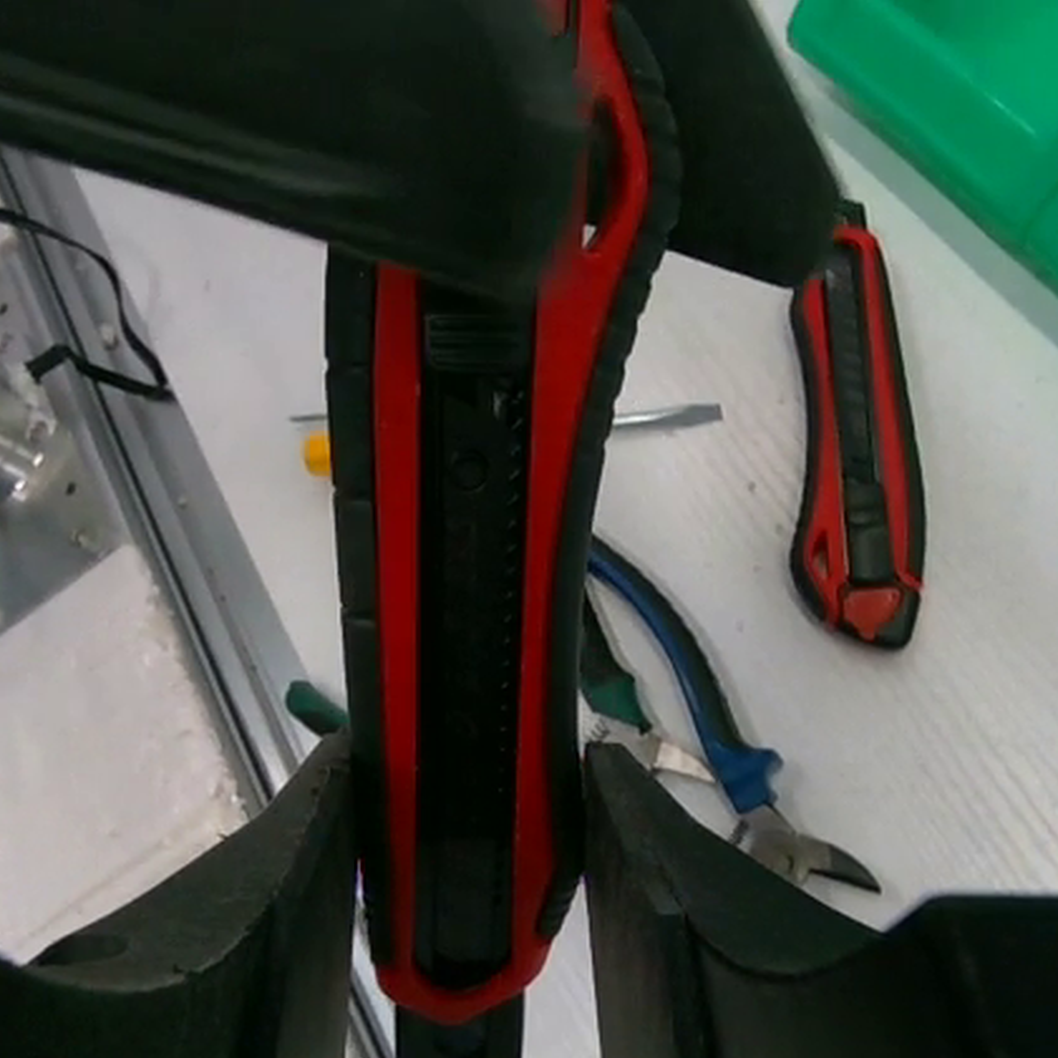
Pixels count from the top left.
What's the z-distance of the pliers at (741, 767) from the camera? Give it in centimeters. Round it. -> 29 centimeters
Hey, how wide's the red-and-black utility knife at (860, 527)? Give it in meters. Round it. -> 0.03 meters
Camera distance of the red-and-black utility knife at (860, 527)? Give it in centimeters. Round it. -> 30 centimeters
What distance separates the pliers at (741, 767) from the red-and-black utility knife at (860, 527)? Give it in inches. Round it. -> 3 inches
